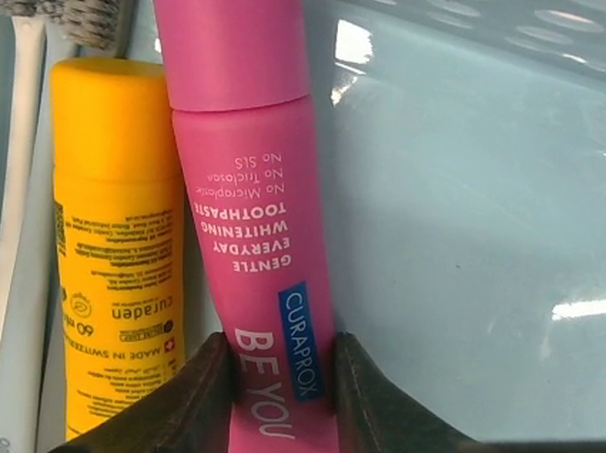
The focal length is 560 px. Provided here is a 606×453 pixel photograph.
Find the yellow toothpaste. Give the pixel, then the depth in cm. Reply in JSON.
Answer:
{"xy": [119, 255], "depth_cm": 12.8}

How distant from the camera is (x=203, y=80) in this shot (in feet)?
0.35

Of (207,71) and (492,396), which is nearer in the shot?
(207,71)

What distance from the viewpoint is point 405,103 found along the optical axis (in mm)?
132

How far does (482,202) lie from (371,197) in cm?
2.7

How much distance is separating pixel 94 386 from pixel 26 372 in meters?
0.04

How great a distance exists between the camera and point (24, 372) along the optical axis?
0.17 metres

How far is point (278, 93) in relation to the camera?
0.352 feet

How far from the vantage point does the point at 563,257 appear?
133mm

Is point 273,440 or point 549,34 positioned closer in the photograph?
point 549,34

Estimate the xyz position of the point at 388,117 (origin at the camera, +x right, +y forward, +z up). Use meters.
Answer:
(0.020, 0.134, 0.026)

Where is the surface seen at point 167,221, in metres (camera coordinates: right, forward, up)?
(-0.032, 0.132, 0.001)

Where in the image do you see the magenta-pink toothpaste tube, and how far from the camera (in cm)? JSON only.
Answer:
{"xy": [243, 141], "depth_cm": 10.8}

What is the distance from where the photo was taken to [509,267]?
0.14 meters

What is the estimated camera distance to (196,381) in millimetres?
105

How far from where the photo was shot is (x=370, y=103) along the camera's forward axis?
5.28 inches

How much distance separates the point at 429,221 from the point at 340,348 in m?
0.04

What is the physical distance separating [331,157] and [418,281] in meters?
0.04

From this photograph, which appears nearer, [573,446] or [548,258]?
[573,446]
